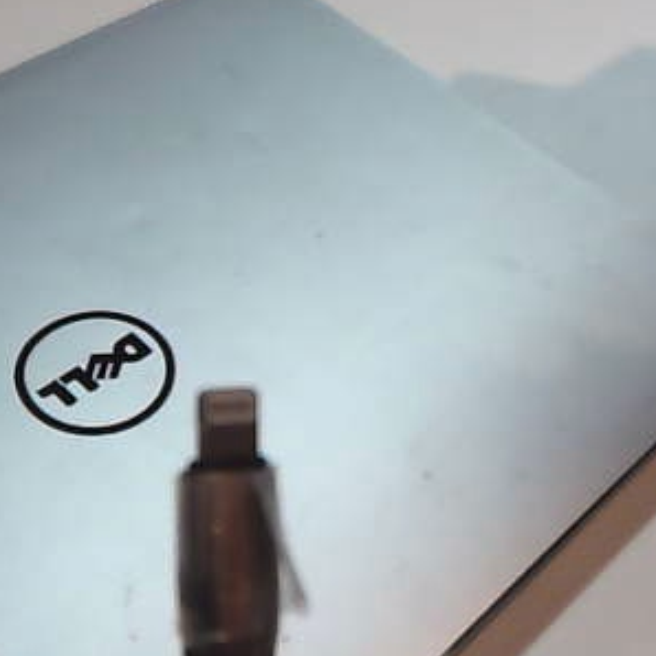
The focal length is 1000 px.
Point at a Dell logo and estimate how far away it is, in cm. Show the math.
Location: (95, 370)
Opposite edges: (16, 373), (172, 373)
Size in the image = 172 - 16 = 156 px
Physical size: about 3.9 cm
Distance from the camera = focal length * physical size / size in the image = 1000 * 3.9 / 156 = 25.0 cm
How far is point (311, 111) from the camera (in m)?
0.32
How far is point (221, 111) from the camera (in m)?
0.32
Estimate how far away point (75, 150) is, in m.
0.30
